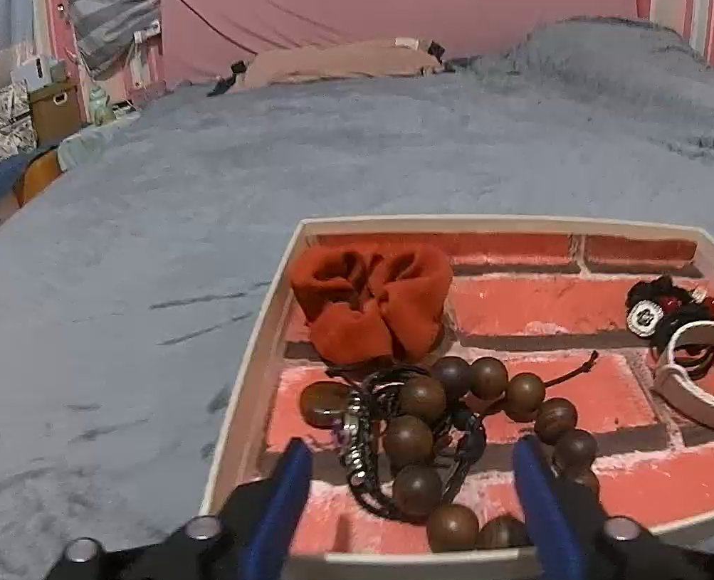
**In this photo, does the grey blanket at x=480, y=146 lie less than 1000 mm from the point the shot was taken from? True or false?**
True.

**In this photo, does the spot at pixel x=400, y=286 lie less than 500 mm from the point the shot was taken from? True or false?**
True.

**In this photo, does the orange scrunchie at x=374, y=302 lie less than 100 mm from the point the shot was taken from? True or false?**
False.

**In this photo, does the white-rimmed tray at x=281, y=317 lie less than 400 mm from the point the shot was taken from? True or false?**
True.

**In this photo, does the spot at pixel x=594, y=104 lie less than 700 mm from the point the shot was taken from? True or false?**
False.

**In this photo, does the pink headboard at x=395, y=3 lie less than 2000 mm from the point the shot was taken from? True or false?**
True.

